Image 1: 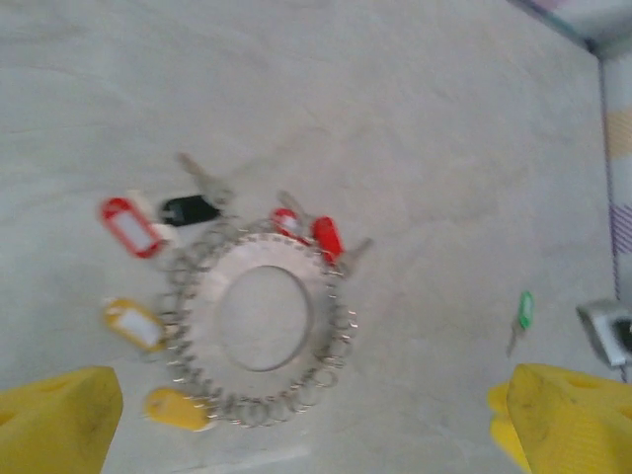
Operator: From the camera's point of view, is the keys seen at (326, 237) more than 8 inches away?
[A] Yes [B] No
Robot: [A]
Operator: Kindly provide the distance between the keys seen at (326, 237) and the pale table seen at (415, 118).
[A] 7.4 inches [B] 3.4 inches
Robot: [A]
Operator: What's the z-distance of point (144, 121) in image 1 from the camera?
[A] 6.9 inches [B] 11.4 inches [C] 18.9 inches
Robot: [B]
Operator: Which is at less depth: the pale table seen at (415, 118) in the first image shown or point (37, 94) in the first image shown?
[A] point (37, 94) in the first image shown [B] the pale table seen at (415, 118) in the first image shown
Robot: [A]
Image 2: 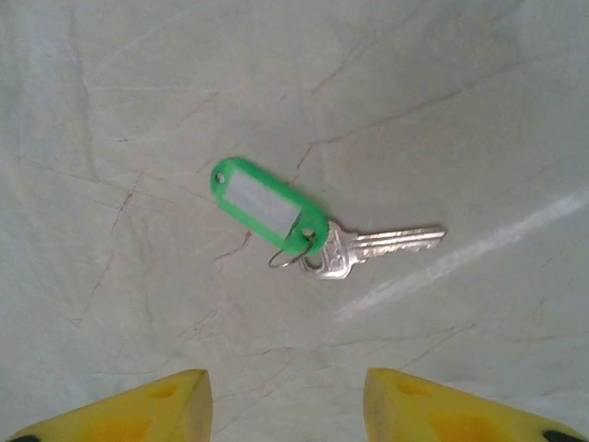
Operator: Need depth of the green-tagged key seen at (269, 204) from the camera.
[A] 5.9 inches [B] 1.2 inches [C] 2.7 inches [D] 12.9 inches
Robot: [A]
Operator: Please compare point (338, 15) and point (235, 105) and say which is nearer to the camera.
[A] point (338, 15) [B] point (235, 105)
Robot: [A]
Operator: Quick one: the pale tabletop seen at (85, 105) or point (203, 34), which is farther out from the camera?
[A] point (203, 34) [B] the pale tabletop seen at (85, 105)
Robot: [B]
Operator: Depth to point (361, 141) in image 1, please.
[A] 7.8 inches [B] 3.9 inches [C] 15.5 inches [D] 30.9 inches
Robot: [C]
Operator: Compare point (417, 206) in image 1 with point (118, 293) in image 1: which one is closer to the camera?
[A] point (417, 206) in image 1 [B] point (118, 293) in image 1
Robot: [B]
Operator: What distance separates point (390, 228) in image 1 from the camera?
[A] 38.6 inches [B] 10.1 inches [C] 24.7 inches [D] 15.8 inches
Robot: [D]
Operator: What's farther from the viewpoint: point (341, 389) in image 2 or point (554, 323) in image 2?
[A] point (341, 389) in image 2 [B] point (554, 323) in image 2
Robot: [A]
